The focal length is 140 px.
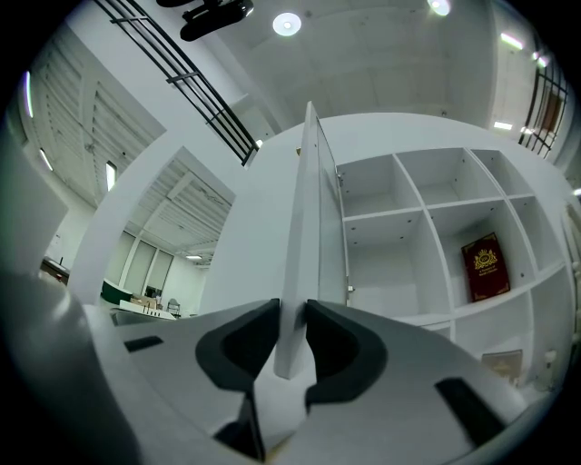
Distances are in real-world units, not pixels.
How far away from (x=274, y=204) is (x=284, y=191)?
0.148m

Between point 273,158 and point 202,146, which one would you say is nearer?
point 202,146

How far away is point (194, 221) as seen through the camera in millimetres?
2596

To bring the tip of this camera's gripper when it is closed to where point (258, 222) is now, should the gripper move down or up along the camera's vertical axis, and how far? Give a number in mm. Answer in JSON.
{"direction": "up", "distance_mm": 119}

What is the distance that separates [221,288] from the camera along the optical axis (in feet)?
3.037

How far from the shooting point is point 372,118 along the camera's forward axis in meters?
1.159

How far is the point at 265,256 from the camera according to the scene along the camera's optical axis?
2.862 ft

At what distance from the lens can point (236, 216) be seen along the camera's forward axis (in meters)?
1.303

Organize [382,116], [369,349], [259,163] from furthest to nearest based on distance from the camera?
[259,163], [382,116], [369,349]

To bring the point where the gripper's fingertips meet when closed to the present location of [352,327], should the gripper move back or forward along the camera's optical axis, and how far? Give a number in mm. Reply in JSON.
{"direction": "back", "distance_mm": 48}

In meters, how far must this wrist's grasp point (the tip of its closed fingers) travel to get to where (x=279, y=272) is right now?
0.688

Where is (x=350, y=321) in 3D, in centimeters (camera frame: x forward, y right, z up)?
(6.3, 3.1, -4.9)

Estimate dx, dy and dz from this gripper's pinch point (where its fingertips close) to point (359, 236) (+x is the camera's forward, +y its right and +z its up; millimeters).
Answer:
(397, 267, 32)

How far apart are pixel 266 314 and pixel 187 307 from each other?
25.272 feet

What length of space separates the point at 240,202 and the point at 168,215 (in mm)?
2520

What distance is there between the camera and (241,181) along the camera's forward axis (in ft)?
5.376

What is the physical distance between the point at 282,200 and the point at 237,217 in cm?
52.1

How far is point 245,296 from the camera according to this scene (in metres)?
0.786

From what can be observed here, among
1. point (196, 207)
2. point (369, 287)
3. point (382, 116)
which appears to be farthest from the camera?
point (196, 207)

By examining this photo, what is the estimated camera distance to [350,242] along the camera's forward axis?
56.0 cm

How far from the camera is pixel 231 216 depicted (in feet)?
4.431

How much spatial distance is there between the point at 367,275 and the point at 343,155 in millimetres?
958

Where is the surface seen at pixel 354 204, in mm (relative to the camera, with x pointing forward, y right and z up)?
(717, 340, 146)

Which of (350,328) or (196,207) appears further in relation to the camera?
(196,207)

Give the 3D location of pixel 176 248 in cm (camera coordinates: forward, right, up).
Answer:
(447.6, -462.9, -68.5)

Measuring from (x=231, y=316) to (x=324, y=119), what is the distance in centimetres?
233.0

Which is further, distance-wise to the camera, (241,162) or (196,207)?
(196,207)
